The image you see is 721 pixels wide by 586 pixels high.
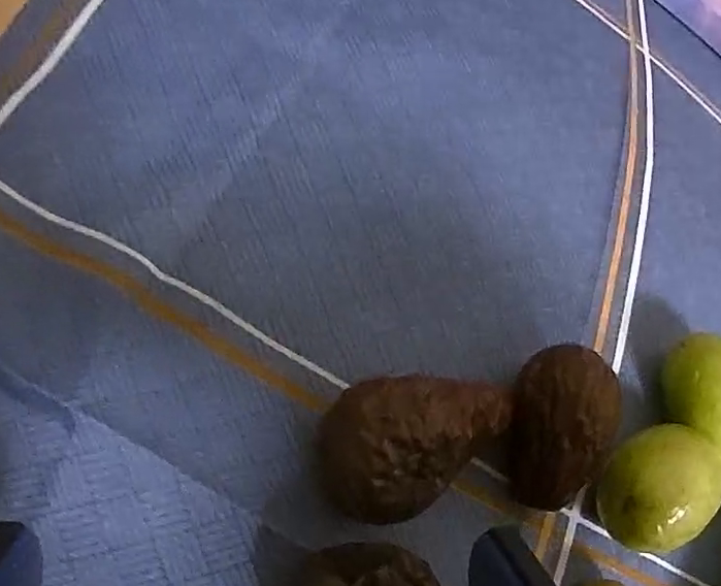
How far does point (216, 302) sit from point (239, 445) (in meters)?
0.035

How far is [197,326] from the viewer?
0.489 ft

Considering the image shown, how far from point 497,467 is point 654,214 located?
126 millimetres

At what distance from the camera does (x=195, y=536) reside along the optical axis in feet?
0.433

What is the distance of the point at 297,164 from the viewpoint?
0.574 ft

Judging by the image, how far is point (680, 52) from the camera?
0.965 ft

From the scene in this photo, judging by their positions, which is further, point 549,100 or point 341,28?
point 549,100

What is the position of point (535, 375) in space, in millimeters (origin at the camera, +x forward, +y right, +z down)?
(160, 46, 20)

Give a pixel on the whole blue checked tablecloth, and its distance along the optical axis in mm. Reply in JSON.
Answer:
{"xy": [54, 61], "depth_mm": 159}

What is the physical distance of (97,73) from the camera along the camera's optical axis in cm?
16.2

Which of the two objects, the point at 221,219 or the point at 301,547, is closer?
the point at 301,547

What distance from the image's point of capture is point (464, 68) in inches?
8.45

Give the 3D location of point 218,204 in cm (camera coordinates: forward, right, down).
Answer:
(16.2, -3.7, -2.3)

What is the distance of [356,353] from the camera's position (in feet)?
0.534

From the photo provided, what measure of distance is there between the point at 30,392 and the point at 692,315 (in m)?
0.223

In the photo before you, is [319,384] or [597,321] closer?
[319,384]

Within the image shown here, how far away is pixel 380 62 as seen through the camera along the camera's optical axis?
7.88 inches

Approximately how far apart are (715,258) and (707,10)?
0.562 feet
